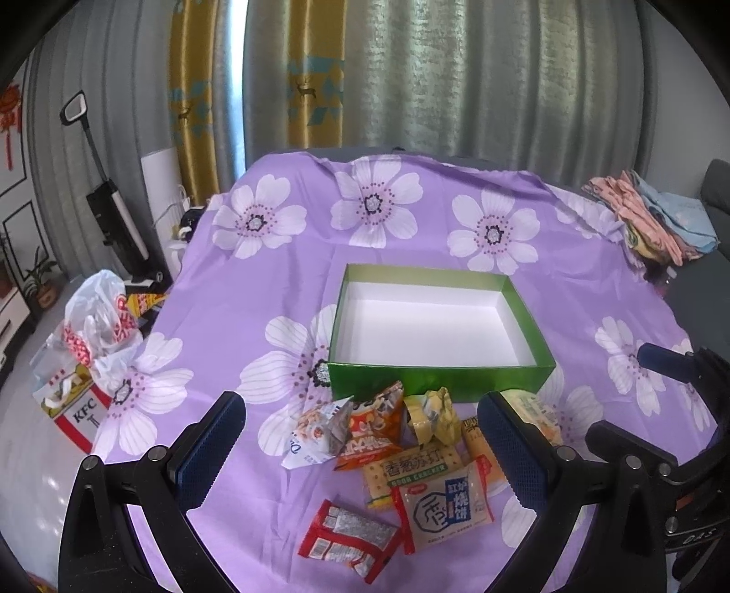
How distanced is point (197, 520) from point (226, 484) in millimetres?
55

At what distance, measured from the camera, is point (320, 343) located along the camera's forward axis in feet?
1.292

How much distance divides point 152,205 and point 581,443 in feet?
4.628

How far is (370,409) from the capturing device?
26.2cm

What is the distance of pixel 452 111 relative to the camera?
787 millimetres

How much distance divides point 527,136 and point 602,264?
65.9cm

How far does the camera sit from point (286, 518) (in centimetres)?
20.7

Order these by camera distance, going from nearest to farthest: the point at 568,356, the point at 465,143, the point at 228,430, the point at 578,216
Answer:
1. the point at 228,430
2. the point at 568,356
3. the point at 578,216
4. the point at 465,143

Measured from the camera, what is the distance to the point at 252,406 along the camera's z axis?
30.7 cm

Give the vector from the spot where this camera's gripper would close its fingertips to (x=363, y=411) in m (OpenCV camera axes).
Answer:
(0.002, 0.062, 0.132)

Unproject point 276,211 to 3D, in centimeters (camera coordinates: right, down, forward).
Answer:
(-21.0, -24.6, 63.5)

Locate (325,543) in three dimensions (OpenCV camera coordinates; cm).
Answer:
(-3.2, 19.9, 17.9)

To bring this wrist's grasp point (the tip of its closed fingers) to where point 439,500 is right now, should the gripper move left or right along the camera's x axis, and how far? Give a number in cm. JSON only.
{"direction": "right", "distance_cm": 7.0}

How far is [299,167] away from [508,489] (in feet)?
2.386

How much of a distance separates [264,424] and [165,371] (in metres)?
0.178

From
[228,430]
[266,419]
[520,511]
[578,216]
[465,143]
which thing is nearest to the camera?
[228,430]

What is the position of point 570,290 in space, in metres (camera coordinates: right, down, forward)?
(0.468, -0.047, 0.504)

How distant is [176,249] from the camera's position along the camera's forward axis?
0.580 m

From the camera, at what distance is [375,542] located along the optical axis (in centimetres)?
18.2

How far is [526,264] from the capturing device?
22.27 inches

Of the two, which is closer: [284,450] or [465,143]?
[284,450]

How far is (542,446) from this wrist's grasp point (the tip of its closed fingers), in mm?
85

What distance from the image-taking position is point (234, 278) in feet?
1.628

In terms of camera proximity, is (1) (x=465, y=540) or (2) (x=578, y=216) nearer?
(1) (x=465, y=540)

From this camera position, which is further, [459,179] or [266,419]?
[459,179]

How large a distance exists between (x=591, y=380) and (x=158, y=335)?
70.4 centimetres

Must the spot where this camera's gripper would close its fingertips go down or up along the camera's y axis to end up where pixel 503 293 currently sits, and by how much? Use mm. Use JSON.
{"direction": "up", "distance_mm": 67}
